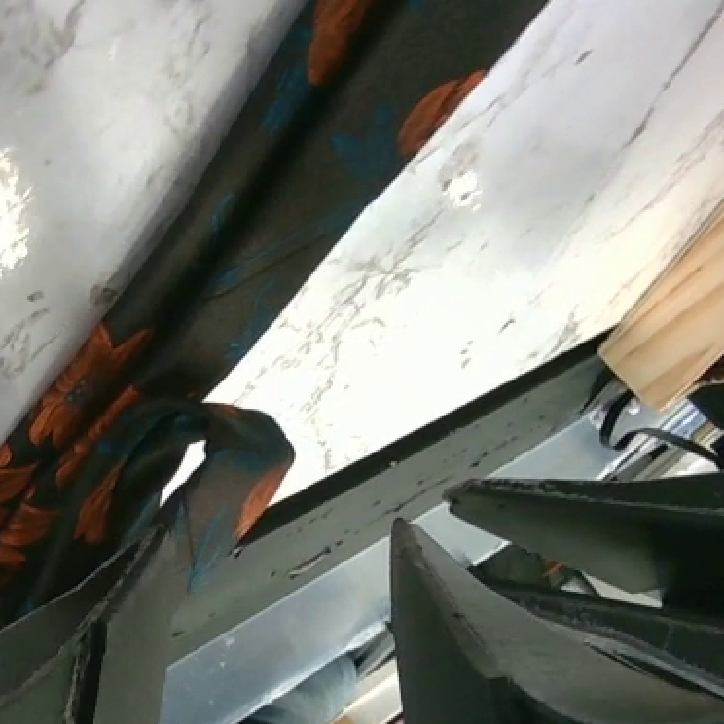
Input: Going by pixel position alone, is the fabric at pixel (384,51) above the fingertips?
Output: yes
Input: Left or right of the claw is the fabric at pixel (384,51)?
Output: right
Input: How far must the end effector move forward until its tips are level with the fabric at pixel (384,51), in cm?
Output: 4.5 cm
